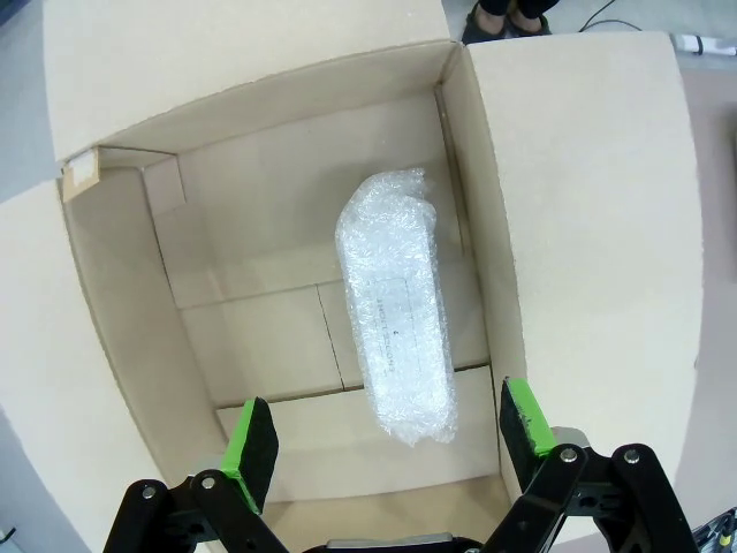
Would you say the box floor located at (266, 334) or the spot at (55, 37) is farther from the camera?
The box floor located at (266, 334) is the more distant one.
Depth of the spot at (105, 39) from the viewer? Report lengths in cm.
It's 18.1 cm away.
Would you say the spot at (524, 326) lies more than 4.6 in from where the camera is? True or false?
true
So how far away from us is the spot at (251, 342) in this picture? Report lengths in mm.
I'd say 337 mm.
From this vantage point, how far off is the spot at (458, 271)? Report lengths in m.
Roughly 0.309 m from the viewpoint.
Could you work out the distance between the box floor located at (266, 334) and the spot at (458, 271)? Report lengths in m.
About 0.162 m apart.
